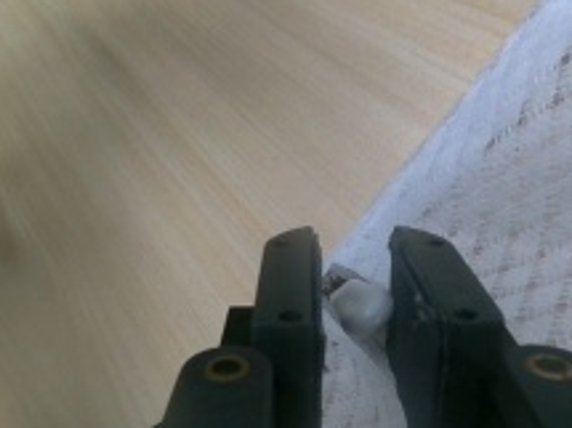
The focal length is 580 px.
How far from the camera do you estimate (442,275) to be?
82 mm

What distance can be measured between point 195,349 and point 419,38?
0.323 ft

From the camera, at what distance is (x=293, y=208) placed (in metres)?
0.150

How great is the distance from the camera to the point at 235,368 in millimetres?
67

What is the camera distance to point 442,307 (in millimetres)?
73

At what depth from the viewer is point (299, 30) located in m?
0.170

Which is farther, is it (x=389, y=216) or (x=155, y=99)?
(x=155, y=99)

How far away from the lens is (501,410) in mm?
66

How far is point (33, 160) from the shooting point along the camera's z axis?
0.223m

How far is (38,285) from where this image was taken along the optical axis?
0.643 ft

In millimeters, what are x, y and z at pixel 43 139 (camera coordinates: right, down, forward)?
(-92, -28, 223)

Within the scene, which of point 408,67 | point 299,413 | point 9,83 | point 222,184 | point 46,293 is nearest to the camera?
point 299,413

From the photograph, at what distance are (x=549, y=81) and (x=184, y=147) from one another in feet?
0.341

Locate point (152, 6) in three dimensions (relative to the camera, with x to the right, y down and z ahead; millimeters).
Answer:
(-48, -74, 213)

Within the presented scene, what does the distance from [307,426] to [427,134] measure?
0.085 m

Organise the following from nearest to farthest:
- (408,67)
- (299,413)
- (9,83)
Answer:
(299,413) → (408,67) → (9,83)

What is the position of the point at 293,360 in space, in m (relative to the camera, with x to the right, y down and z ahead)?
(0.001, 0.018, 0.071)

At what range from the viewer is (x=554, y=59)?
0.407ft

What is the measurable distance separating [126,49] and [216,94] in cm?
5.5

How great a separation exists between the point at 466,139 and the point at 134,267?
0.335 ft

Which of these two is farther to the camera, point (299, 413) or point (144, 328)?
point (144, 328)

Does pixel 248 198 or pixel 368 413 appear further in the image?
pixel 248 198

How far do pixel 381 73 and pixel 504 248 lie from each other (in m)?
0.057
